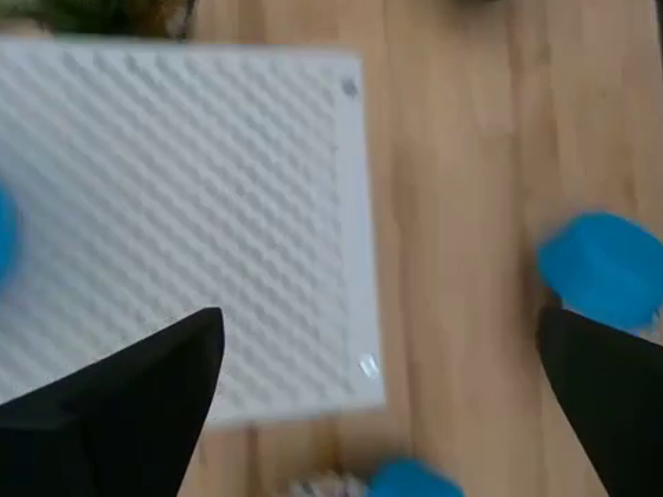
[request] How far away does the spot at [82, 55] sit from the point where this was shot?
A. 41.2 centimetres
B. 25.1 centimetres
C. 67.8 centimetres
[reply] B
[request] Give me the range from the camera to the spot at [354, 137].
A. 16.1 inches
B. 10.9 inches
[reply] B
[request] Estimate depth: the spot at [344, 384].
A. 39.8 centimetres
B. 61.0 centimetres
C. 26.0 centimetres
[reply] C
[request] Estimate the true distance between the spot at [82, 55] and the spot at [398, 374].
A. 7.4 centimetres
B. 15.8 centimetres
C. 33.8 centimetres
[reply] C
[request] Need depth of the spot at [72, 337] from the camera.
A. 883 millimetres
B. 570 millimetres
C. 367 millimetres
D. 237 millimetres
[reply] D
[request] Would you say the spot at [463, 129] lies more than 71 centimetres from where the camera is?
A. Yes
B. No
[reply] B
